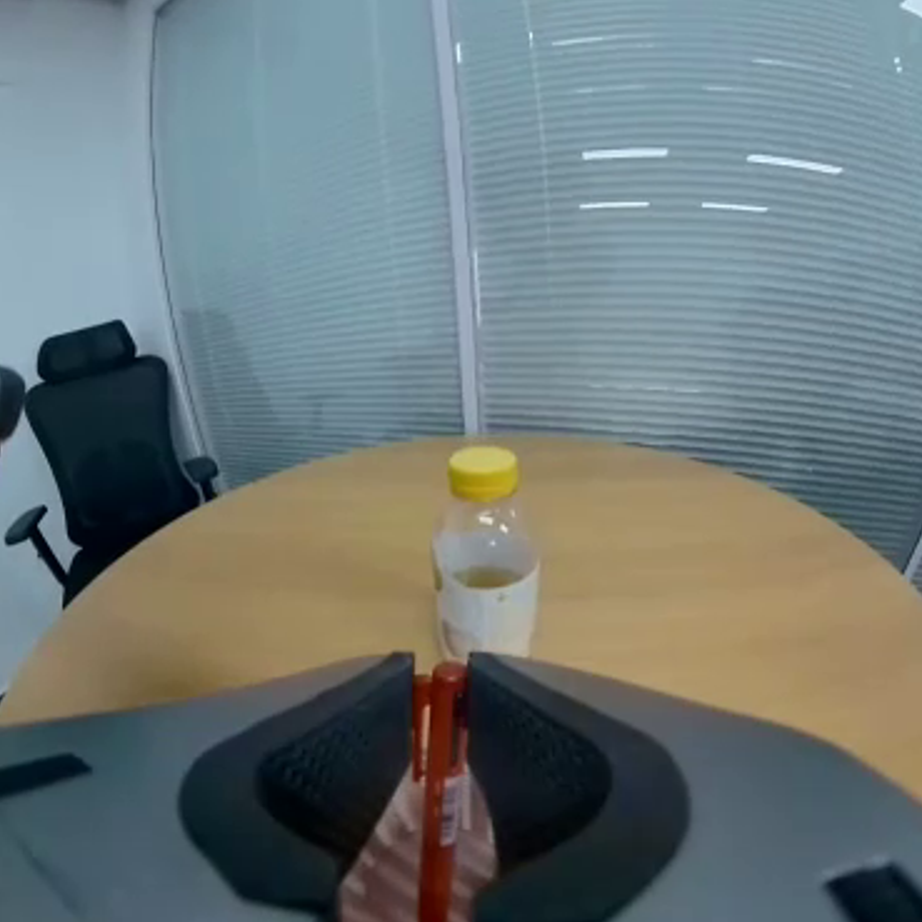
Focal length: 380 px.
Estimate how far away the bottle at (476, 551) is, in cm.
23.6
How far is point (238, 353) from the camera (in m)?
1.108
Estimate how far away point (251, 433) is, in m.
1.222
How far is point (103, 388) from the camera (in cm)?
106.1
